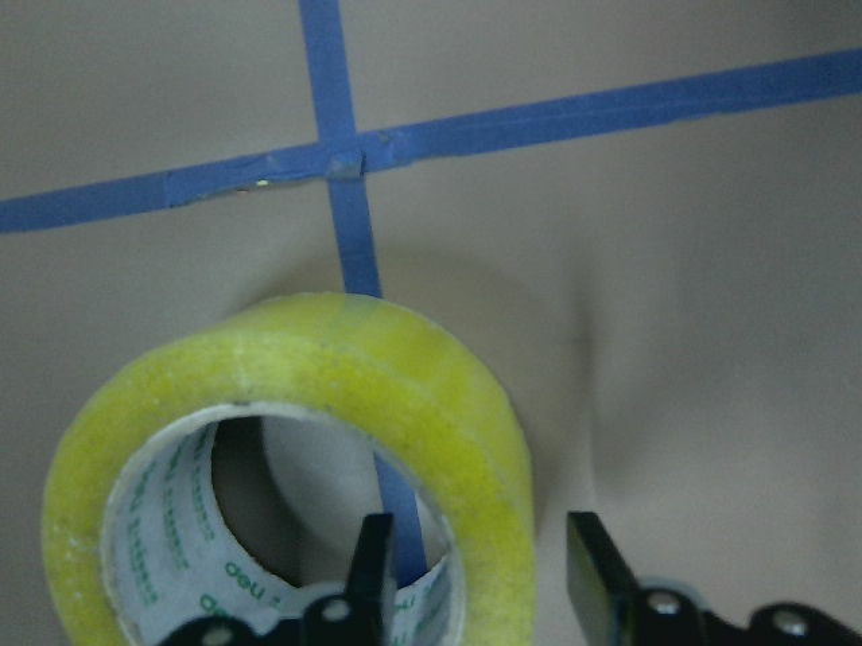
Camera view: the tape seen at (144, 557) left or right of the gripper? Hmm, left.
